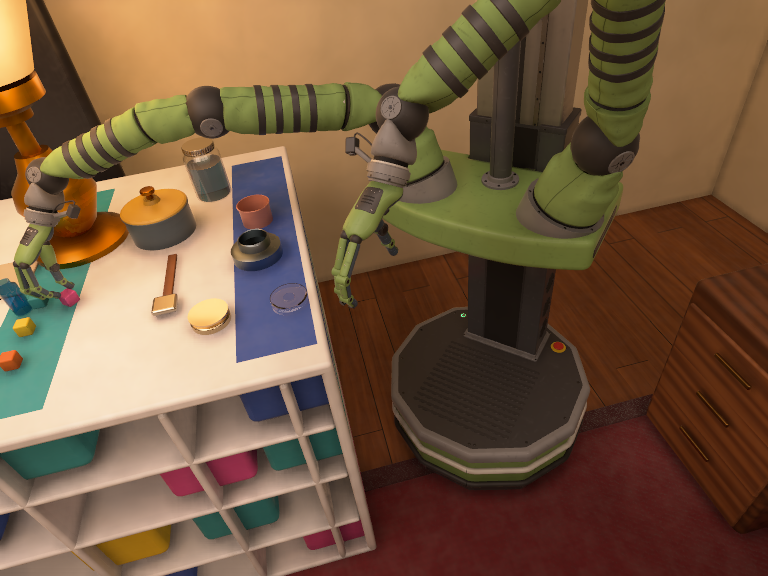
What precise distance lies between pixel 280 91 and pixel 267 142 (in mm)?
991

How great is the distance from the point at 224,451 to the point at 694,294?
126.6cm

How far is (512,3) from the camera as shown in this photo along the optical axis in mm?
648

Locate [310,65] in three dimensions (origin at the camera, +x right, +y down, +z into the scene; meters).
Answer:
(-0.266, -0.806, 1.879)

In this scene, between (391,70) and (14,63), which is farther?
(391,70)

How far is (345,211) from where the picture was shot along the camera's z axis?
2.30 m

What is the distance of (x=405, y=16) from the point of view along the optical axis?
185.0 centimetres

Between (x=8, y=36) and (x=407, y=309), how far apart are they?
1648 mm

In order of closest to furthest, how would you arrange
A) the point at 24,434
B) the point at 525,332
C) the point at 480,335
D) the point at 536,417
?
the point at 24,434, the point at 536,417, the point at 525,332, the point at 480,335

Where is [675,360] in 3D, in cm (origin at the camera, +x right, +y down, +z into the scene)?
(86.4, 21.5, 153.9)

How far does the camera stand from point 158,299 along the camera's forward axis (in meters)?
1.15

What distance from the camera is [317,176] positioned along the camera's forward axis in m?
2.16

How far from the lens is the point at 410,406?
63.10 inches

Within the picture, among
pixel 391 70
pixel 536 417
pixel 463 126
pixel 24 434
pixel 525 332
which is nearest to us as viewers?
pixel 24 434

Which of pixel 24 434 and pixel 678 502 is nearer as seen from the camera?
pixel 24 434

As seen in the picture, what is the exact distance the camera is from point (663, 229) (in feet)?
8.42

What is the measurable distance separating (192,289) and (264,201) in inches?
12.81

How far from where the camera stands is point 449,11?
6.146 feet

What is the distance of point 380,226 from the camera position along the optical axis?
0.82 meters

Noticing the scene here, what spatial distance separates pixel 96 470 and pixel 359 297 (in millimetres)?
1448

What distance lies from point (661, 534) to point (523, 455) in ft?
1.52

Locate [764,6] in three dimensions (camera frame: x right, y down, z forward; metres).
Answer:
(1.575, -1.165, 2.147)

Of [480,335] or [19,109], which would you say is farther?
[480,335]
